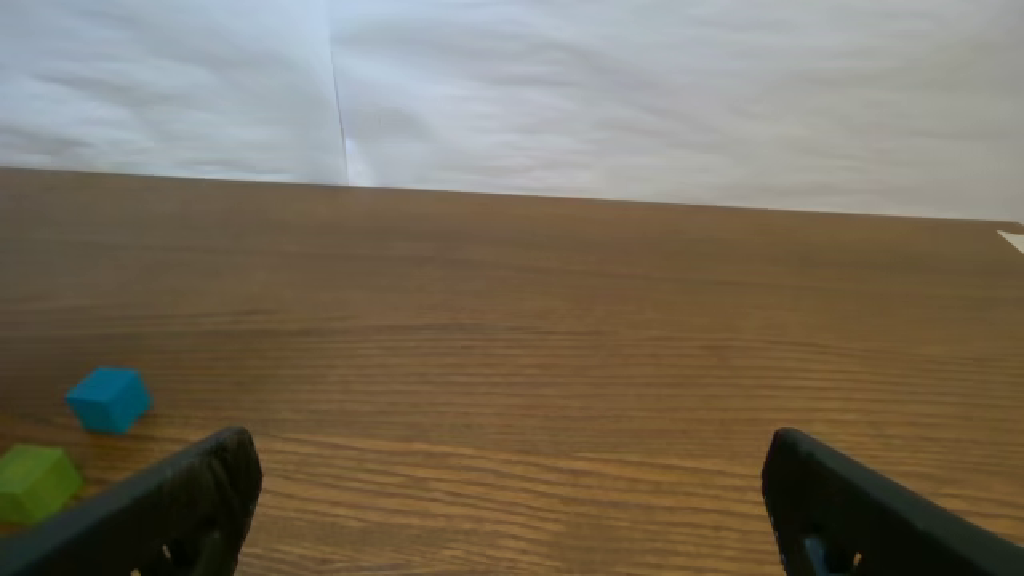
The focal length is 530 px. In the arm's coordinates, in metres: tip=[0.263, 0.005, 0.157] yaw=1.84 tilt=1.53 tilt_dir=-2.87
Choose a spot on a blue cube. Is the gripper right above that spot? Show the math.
Blue cube: at (111, 397)
Where the gripper would land: below the picture
Gap right in the picture ≈ -0.232 m
Gap up in the picture ≈ 0.156 m
Picture right, in the arm's axes = (cos(yaw), sin(yaw)) = (cos(1.84), sin(1.84)) = (-0.266, 0.964)
Picture up, in the arm's axes = (-sin(yaw), cos(yaw)) = (-0.964, -0.266)
Move = gap right × picture right + gap up × picture up = -0.232 × (-0.266, 0.964) + 0.156 × (-0.964, -0.266) = (-0.089, -0.265) m
Goal = tip + move = (0.263, 0.005) + (-0.089, -0.265) = (0.174, -0.260) m
Distance to move = √((-0.089)² + (-0.265)²) = 0.280 m
Lined up (within 0.02 m)? 0.280 ≥ 0.02, so no
